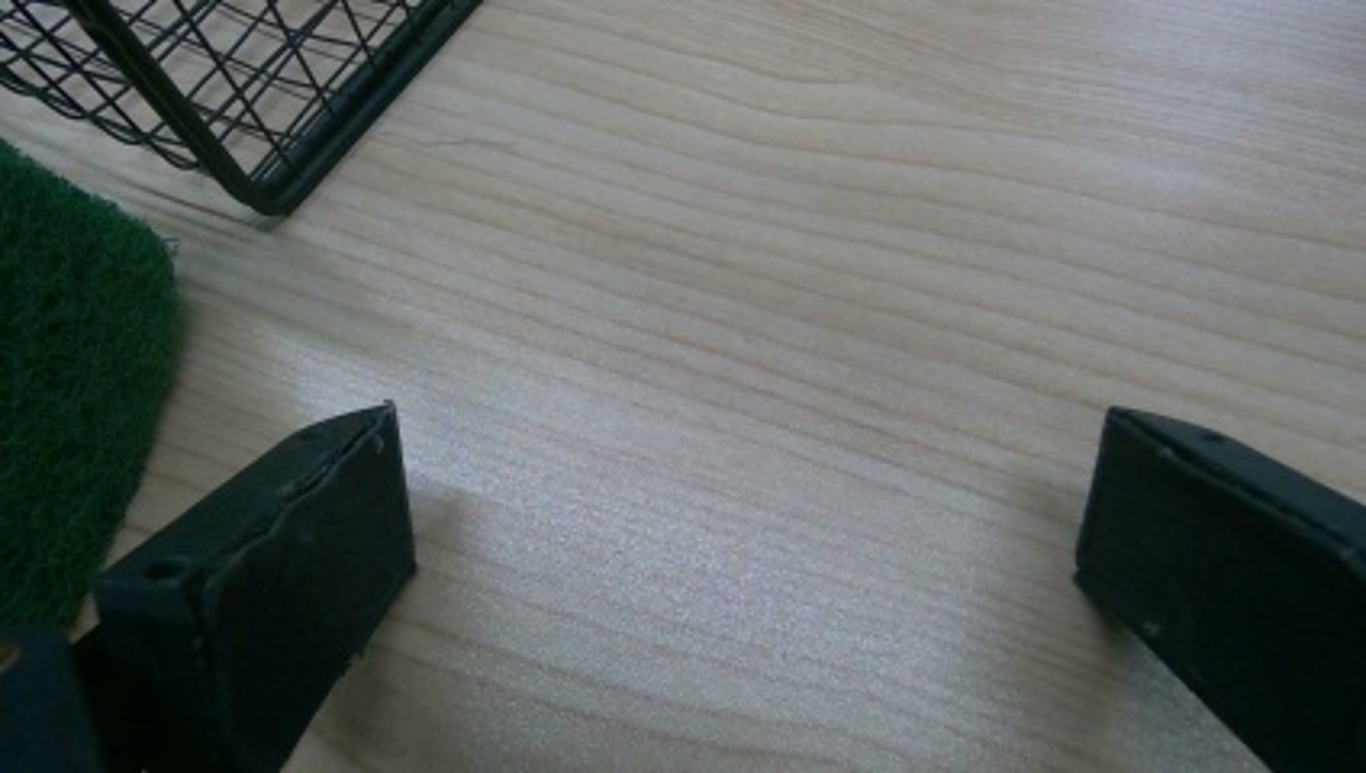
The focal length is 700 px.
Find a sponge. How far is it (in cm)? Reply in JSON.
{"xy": [88, 281], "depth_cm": 9.3}
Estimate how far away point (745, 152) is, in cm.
13.0
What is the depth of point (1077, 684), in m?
0.089
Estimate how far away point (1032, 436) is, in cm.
10.4
